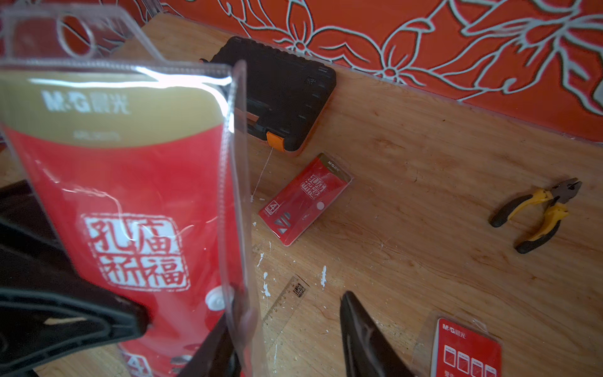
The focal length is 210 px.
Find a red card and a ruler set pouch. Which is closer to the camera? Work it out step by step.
Red card: pixel (468, 354), depth: about 27.2 cm
Ruler set pouch: pixel (128, 147), depth: about 7.0 cm
Compare the depths: 7.0 < 27.2
Closer to the camera: ruler set pouch
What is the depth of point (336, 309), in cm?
30.7
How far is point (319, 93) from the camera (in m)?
0.406
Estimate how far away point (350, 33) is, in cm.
47.1
